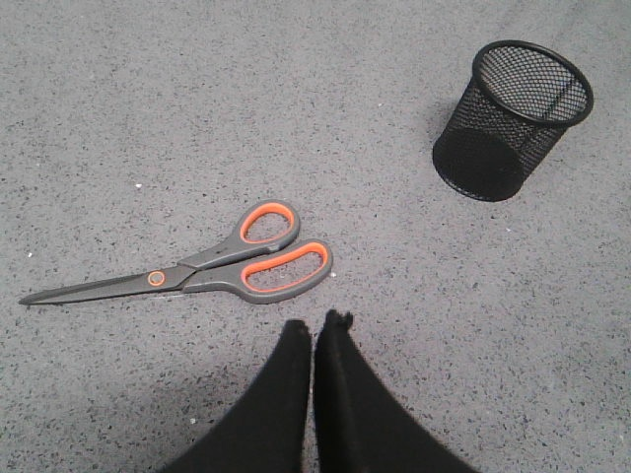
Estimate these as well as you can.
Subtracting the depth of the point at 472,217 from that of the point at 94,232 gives -5.8 centimetres.
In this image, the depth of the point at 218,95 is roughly 43.3 centimetres.
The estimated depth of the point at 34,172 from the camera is 36.0 centimetres.
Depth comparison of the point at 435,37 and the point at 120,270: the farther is the point at 435,37.
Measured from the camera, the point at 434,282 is 36.1 centimetres away.
